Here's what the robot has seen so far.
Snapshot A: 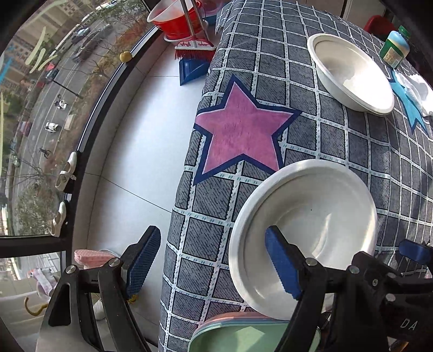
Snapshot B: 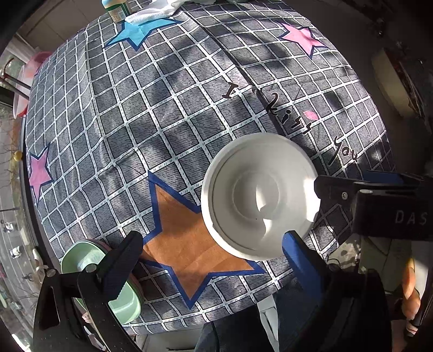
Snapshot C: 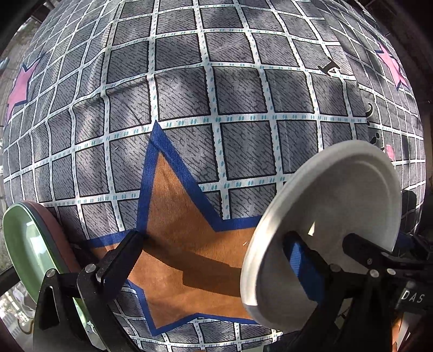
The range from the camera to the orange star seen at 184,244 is 0.12 m.
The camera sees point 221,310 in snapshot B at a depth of 0.22 m.
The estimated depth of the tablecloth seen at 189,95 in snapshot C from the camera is 0.10 m.
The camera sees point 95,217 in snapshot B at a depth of 0.22 m.
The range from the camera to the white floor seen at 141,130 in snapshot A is 0.98 m.
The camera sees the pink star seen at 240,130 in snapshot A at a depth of 0.17 m.
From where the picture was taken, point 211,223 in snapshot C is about 0.12 m away.
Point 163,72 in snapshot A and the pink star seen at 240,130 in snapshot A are 1.21 m apart.
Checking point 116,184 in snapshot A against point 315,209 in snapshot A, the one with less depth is point 315,209 in snapshot A.
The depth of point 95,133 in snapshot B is 0.21 m.
